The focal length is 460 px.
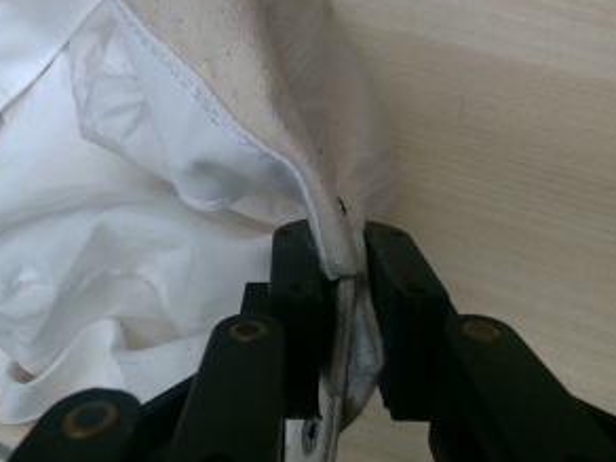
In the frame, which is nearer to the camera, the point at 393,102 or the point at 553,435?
the point at 553,435

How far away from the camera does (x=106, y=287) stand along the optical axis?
0.176 metres

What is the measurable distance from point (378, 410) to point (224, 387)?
14.2 centimetres

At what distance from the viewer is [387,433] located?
0.185 meters

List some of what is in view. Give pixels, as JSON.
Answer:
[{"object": "white cap", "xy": [169, 155]}]

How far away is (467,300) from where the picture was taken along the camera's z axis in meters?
0.174

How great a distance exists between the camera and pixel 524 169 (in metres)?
0.164

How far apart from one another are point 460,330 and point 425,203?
0.106m

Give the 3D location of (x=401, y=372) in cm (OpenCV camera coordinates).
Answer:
(1.6, 2.4, 7.7)

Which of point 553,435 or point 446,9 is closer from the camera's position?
point 553,435

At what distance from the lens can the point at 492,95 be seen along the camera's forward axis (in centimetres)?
16.3

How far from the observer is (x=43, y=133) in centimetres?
17.9

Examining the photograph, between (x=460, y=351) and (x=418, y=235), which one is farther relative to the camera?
(x=418, y=235)

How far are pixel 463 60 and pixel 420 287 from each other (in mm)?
118

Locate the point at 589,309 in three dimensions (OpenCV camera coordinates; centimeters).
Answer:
(10.1, 2.8, 16.6)

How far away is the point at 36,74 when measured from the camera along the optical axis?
0.578 feet

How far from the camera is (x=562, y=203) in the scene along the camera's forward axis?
0.536ft

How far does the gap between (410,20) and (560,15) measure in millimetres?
50
